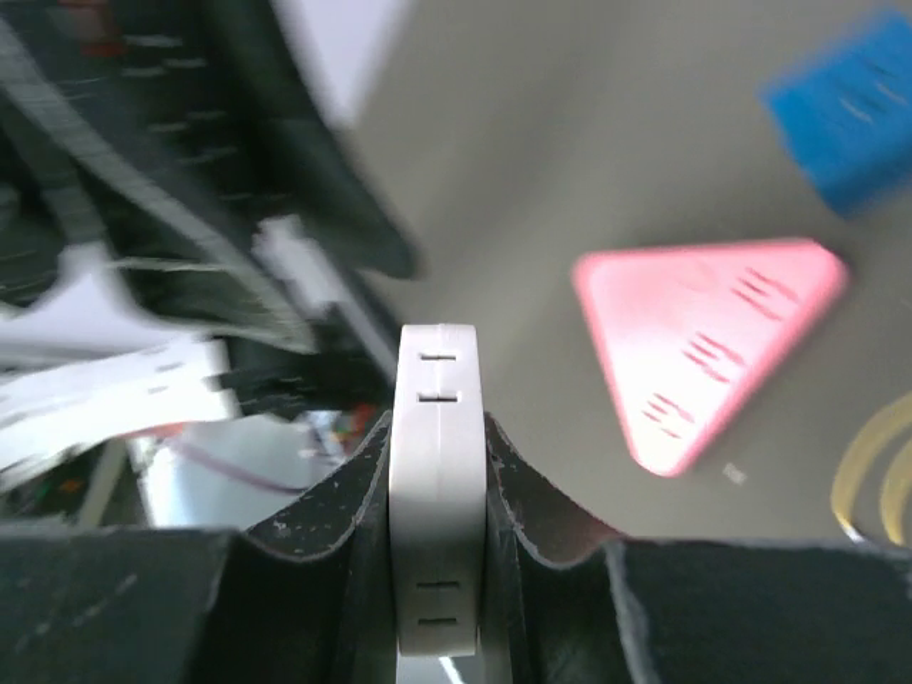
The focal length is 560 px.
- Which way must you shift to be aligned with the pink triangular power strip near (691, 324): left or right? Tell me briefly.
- right
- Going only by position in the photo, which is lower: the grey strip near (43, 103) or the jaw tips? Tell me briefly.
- The jaw tips are lower in the photo.
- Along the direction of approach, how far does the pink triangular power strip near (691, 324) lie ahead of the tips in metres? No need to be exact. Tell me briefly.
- Around 0.13 meters forward.
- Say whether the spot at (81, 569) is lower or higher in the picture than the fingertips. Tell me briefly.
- In the picture, the spot at (81, 569) appears lower than the fingertips.
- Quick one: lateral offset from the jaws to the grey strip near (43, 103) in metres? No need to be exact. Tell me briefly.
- Maybe 0.11 meters to the left.
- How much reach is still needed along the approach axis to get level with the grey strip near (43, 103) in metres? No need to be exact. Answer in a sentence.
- The grey strip near (43, 103) is 0.07 meters ahead.
